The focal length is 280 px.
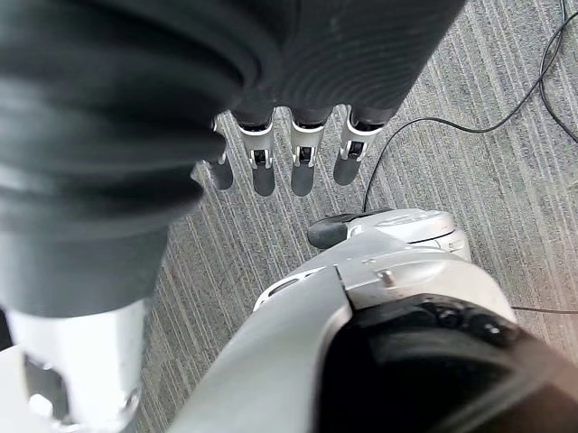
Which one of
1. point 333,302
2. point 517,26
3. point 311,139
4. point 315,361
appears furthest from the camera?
point 517,26

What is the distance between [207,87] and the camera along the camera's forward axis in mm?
54

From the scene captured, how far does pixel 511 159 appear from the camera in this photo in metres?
0.601

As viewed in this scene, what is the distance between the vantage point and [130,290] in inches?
2.82

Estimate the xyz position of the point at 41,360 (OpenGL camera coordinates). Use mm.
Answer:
(-61, -34, -74)

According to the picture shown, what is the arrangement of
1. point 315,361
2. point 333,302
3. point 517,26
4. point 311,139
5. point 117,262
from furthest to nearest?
point 517,26
point 311,139
point 333,302
point 315,361
point 117,262

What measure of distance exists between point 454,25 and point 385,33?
72.3 centimetres

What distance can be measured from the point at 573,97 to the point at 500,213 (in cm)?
26.5

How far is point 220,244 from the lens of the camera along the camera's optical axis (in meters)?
0.704

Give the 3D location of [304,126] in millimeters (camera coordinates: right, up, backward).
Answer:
(15, 52, -144)

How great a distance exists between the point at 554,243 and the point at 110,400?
83.7 centimetres

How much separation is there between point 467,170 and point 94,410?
72.9 centimetres

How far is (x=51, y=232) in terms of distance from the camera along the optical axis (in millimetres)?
51

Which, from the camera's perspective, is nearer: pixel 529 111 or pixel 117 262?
pixel 117 262

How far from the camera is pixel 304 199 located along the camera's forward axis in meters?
0.668

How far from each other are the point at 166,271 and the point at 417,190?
2.067 feet

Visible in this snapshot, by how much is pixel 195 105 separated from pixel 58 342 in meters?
0.067

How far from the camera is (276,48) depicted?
61mm

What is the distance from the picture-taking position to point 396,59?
7.0cm

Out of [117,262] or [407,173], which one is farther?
[407,173]

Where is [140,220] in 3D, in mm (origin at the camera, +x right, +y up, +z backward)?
(-27, 2, -58)

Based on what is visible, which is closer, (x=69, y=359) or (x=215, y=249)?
(x=69, y=359)

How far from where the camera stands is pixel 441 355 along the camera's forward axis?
0.081 m
